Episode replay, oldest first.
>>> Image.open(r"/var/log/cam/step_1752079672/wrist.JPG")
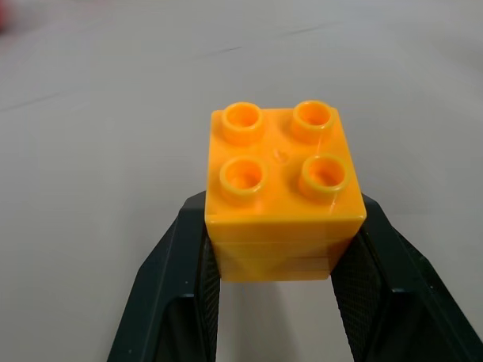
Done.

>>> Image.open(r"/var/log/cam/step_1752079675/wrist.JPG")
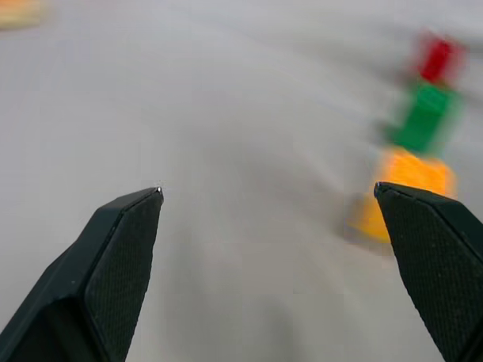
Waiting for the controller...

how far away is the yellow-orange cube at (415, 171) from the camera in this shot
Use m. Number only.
0.157
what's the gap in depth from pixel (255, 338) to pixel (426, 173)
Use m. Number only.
0.021
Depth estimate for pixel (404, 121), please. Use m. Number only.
0.209
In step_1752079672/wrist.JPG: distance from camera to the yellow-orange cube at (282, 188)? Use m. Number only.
0.068
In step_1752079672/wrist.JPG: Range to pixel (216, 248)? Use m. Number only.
0.073
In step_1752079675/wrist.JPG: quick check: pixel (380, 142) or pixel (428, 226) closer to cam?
pixel (428, 226)
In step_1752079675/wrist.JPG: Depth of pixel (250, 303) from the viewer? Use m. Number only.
0.148
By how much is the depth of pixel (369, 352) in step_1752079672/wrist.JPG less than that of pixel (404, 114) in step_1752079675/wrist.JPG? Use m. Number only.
0.144
